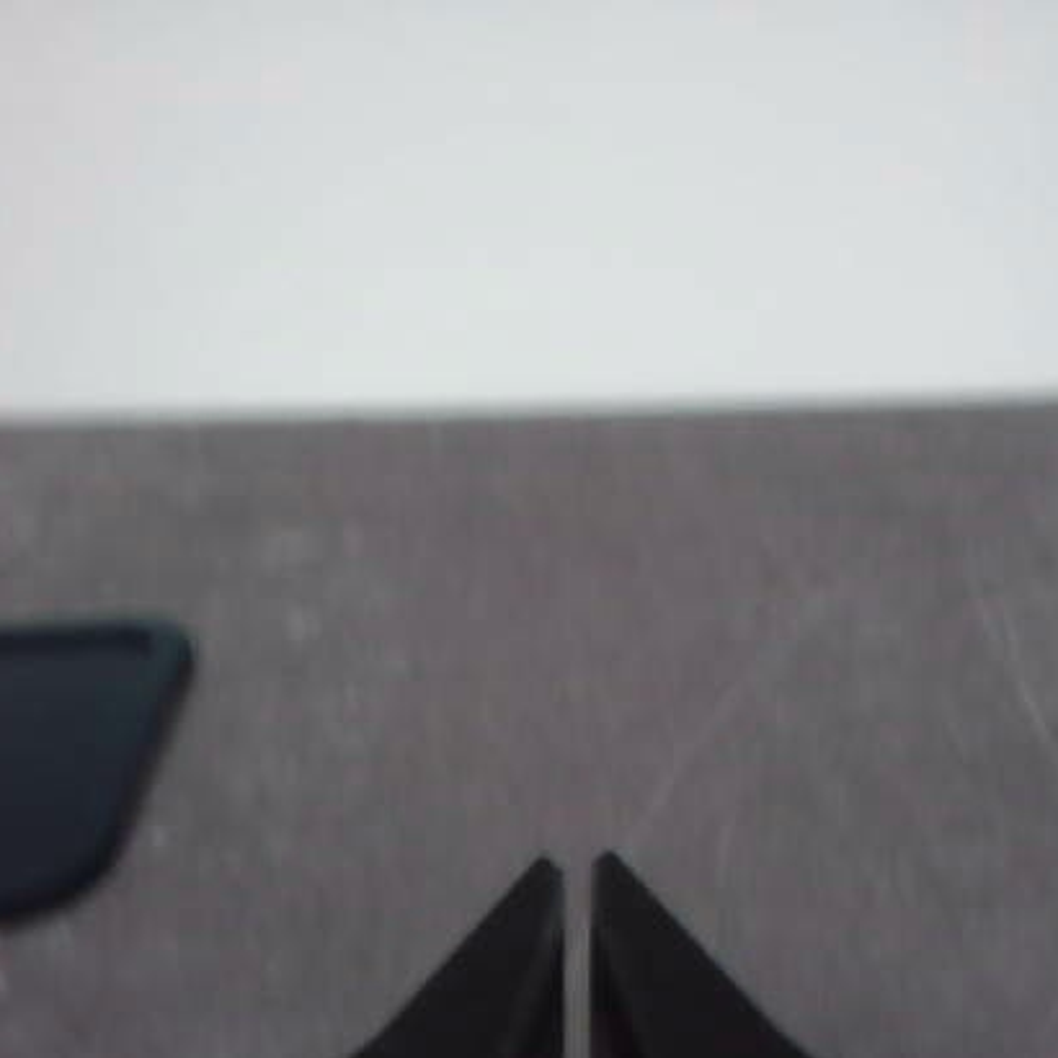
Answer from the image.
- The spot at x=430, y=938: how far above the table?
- Approximately 0.0cm
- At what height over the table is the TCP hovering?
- Approximately 14.0cm
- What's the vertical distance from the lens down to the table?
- Approximately 22.3cm
